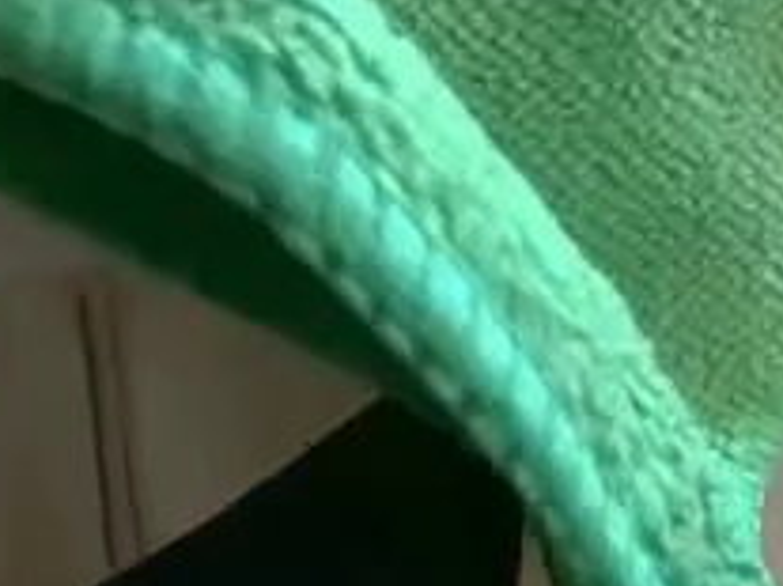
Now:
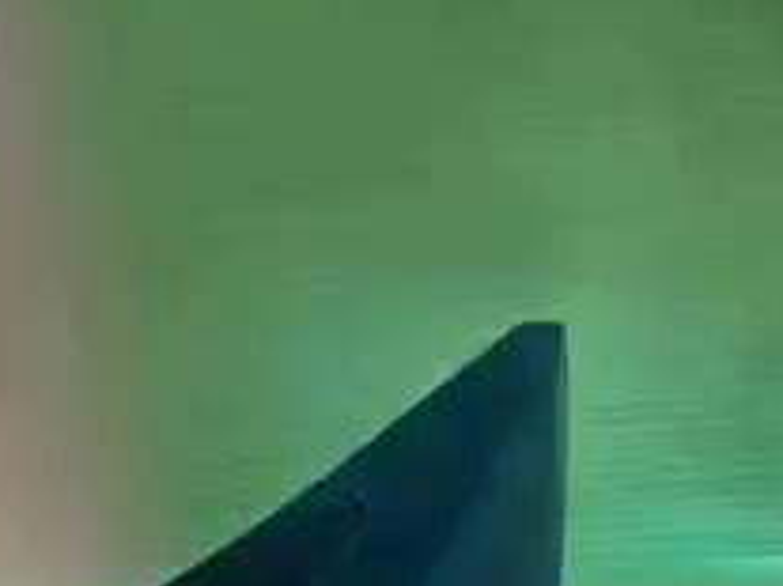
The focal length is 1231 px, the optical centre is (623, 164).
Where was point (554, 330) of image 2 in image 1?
on the gripper
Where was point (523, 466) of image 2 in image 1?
on the gripper
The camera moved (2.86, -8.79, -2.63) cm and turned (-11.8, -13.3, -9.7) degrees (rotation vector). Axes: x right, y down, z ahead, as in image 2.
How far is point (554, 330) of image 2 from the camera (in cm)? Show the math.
In image 1: it moves with the camera, so can't triangulate
Depth by eye ≈ 10.3 cm
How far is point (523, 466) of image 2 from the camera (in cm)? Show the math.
In image 1: it moves with the camera, so can't triangulate
Depth by eye ≈ 8.1 cm
